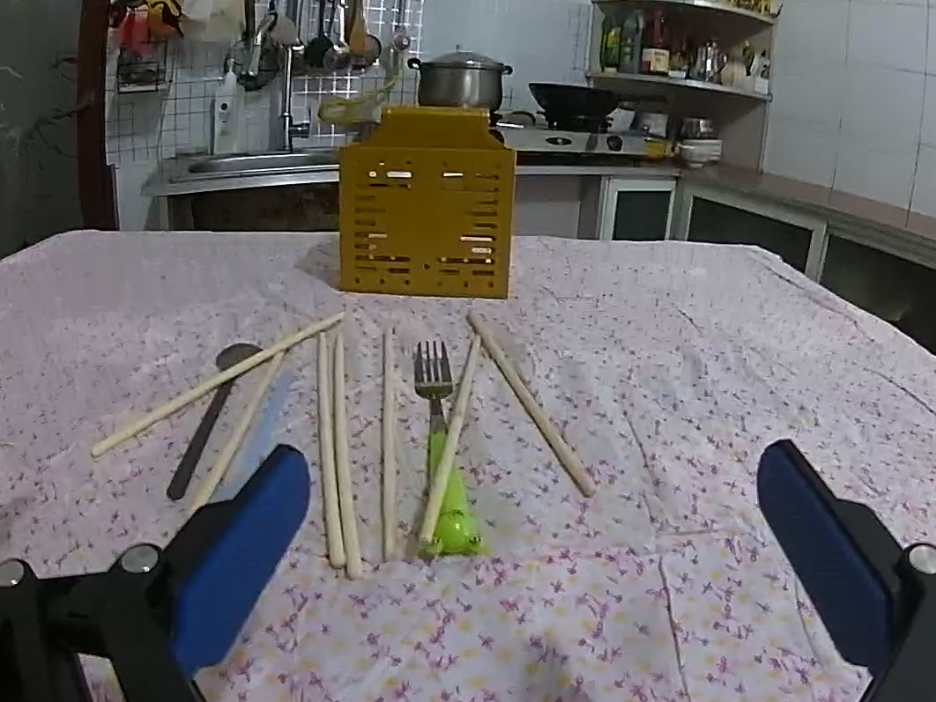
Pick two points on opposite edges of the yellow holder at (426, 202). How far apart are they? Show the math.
Actual span: about 15.0 cm
Edge pixels: (339, 199), (513, 204)
Apparent span = sqrt((513 - 339)^2 + (204 - 199)^2) = 174 px
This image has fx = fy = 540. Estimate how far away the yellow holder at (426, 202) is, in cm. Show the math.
Depth = focal length * actual span / apparent span = 540 * 15.0 / 174 = 46.6 cm
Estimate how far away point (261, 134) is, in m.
1.475
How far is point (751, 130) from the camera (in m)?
2.032
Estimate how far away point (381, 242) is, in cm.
45.6
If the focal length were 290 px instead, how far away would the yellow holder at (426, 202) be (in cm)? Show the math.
Depth = focal length * actual span / apparent span = 290 * 15.0 / 174 = 25.0 cm
